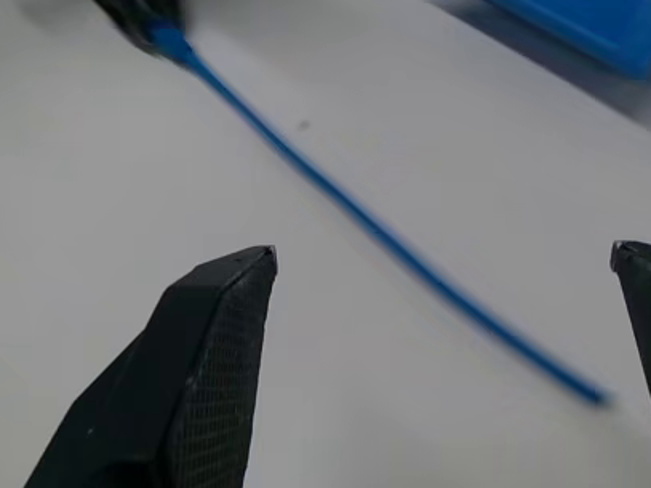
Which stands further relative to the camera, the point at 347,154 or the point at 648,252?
the point at 347,154

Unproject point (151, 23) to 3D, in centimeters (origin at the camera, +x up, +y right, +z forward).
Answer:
(10.0, -7.9, 28.8)

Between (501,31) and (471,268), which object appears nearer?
(471,268)

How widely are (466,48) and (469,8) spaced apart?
2.8 centimetres

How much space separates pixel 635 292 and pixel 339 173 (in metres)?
0.158

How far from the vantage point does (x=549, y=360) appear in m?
0.180

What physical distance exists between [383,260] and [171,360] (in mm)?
149

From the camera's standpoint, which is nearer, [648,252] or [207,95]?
[648,252]

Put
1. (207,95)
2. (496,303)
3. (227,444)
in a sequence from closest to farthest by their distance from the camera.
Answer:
1. (227,444)
2. (496,303)
3. (207,95)

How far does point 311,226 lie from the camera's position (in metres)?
0.227

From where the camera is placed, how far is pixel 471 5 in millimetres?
292

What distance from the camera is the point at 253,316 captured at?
0.092m

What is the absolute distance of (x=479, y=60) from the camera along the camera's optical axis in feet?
0.896

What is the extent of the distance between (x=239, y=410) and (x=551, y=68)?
23.6 cm

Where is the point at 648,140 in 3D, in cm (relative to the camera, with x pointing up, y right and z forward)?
(4.1, 12.9, 24.0)

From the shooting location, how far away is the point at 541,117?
252 mm

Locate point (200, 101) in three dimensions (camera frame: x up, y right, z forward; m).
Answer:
(0.061, -0.053, 0.271)

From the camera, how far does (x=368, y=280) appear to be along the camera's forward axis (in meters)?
0.209

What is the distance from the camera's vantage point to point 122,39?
29.8 centimetres

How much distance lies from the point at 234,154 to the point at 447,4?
130mm

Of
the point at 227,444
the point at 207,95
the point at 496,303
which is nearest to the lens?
the point at 227,444

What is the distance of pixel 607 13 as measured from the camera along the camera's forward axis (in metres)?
0.220

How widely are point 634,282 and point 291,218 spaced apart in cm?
15.0
